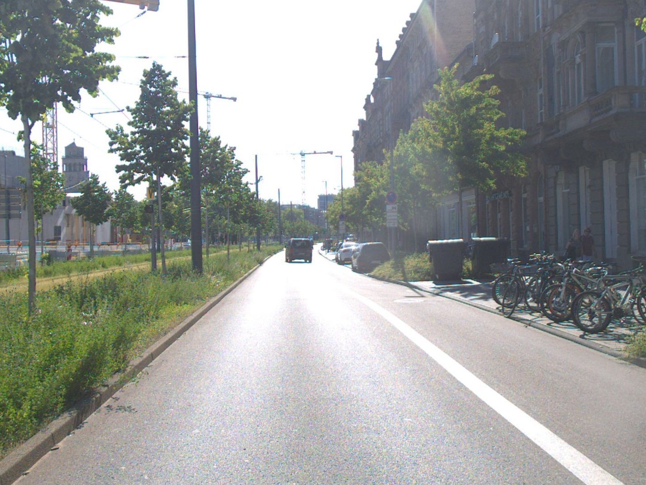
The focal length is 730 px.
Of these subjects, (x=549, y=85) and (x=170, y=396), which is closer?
(x=170, y=396)

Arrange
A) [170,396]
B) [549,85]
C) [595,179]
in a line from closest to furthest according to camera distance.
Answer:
[170,396]
[595,179]
[549,85]

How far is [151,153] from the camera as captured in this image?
18.4 metres

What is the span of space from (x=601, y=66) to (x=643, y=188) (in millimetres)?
4805

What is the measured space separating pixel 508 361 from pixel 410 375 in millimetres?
1676

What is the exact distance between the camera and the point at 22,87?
8.40m

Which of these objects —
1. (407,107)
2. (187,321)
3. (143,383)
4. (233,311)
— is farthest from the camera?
(407,107)

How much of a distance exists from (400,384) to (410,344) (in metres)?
3.22

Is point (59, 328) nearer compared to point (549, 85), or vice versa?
point (59, 328)

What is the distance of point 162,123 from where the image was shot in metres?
18.6

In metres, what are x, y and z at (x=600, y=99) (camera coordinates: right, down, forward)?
(8.83, -4.35, 23.50)

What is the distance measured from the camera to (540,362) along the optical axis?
947cm

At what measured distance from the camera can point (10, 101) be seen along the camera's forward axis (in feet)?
30.2

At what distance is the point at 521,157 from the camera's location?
27.7 meters

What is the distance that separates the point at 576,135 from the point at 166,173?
14383 millimetres

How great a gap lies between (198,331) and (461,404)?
254 inches

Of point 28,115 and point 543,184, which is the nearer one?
point 28,115

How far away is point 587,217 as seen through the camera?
28519 mm

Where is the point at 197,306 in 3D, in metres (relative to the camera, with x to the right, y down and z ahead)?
(-2.75, 1.32, 15.84)

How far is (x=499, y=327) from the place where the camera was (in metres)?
13.1

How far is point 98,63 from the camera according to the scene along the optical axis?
9.24m

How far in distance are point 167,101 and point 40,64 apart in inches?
419

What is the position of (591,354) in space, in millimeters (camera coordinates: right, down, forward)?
(3681, 1459, 10151)
